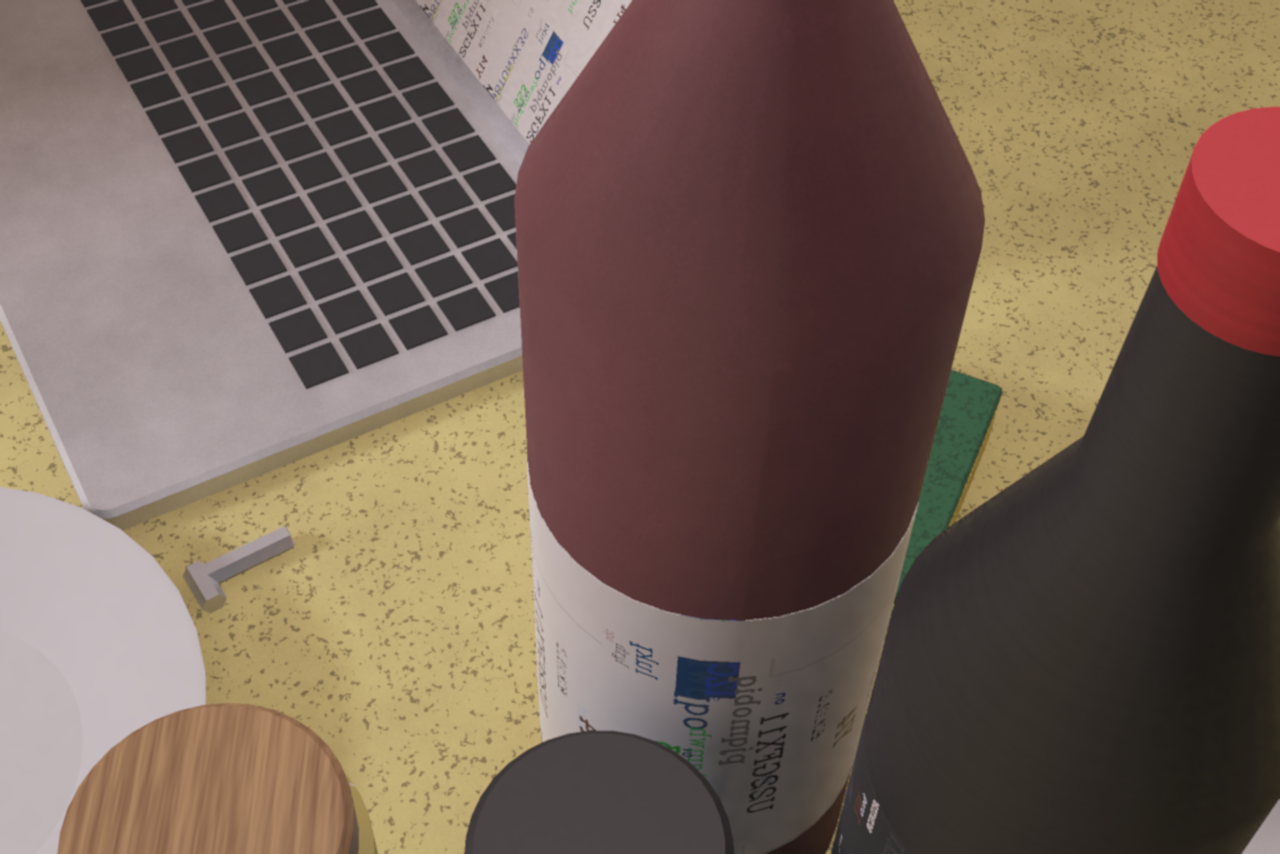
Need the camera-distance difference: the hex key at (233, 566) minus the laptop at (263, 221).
About -0.094 metres
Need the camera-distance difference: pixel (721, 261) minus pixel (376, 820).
About -0.203 metres
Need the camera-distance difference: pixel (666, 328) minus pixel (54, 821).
About -0.190 metres
